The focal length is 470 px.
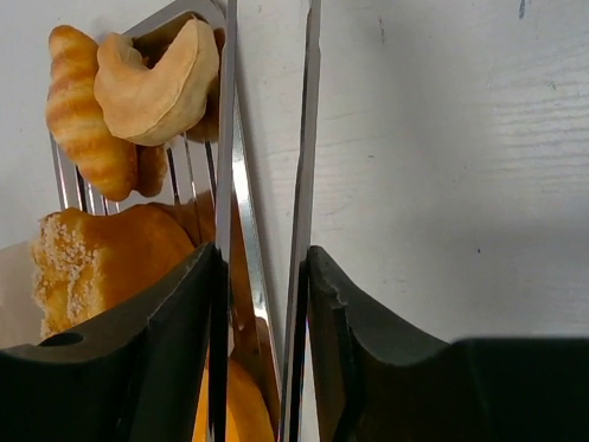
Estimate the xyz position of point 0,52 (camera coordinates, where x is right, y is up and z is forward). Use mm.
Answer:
(-345, 197, 521)

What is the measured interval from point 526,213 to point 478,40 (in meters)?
0.076

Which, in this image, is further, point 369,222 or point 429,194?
point 369,222

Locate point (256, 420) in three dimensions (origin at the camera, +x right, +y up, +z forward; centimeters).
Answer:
(-2.2, -11.7, 27.6)

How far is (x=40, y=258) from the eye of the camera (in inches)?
12.58

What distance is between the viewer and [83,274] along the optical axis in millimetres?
284

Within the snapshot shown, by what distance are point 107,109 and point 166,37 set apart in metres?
0.066

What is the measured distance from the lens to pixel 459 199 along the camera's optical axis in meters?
0.212

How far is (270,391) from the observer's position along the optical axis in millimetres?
295

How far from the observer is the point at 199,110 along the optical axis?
282 millimetres

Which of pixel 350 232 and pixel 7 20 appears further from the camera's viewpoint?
pixel 7 20

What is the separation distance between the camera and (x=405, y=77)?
0.219 metres

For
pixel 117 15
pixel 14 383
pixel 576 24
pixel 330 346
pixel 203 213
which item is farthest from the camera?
pixel 117 15

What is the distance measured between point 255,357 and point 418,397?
27.1 cm

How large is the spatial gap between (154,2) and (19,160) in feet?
1.002

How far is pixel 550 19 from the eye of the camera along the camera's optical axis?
0.178 metres

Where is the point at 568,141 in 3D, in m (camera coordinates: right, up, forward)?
(0.107, 0.031, 0.182)

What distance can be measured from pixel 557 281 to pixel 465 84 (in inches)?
3.59

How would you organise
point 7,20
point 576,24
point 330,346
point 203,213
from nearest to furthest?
point 330,346, point 576,24, point 203,213, point 7,20

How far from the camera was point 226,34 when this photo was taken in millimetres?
275

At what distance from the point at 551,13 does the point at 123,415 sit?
0.199 metres

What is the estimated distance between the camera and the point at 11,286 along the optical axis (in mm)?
448

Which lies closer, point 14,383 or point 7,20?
point 14,383
